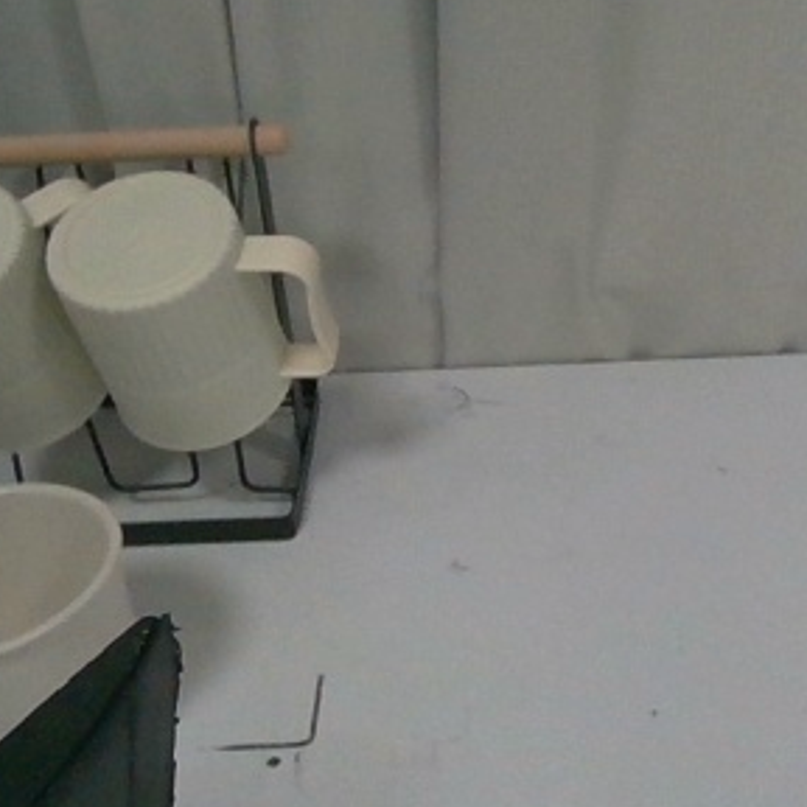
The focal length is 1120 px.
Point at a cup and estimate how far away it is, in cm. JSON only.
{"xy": [155, 273], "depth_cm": 42.5}
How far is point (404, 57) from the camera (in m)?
0.527
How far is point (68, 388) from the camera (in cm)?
47.2
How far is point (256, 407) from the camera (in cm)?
49.0
